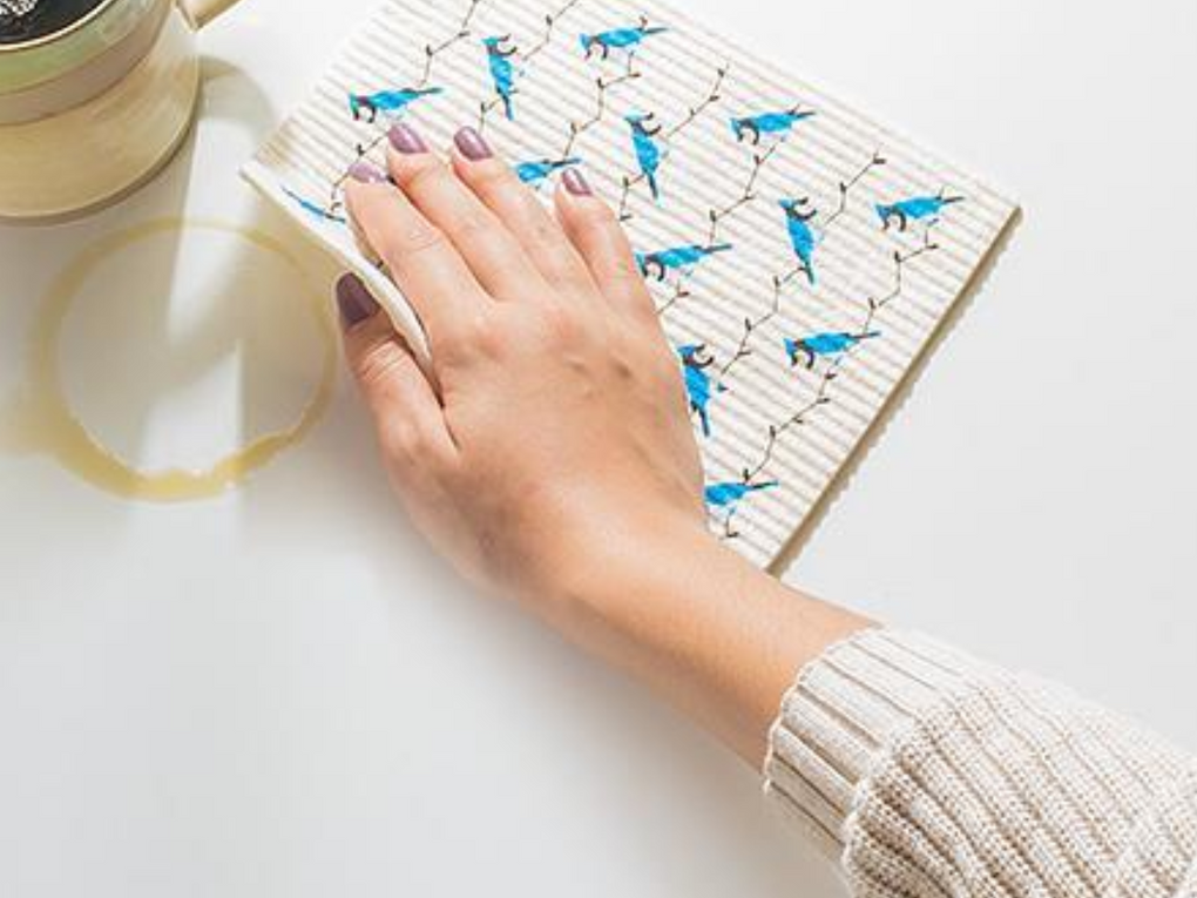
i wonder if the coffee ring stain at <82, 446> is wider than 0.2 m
no
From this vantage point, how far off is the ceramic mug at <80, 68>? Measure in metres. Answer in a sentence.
Seen from the camera, the ceramic mug at <80, 68> lies at a depth of 0.915 m.
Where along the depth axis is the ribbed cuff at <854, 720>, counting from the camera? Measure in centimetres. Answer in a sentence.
The ribbed cuff at <854, 720> sits 85.8 cm from the camera.
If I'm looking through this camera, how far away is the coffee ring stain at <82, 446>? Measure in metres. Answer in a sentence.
Looking through the camera, the coffee ring stain at <82, 446> is about 0.963 m away.
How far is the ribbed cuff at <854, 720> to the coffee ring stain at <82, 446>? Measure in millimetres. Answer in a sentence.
The distance separating the ribbed cuff at <854, 720> and the coffee ring stain at <82, 446> is roughly 243 mm.
